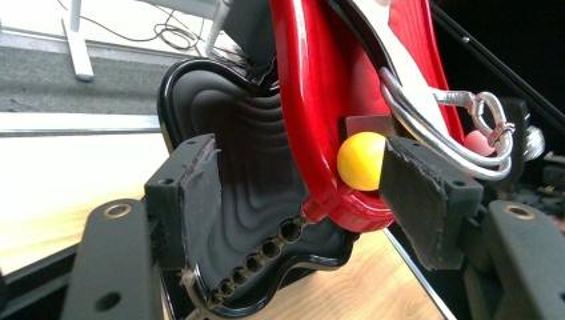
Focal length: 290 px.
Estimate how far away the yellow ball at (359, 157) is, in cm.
15.3
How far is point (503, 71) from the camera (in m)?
0.986
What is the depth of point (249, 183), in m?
0.379
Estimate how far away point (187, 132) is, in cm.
32.1
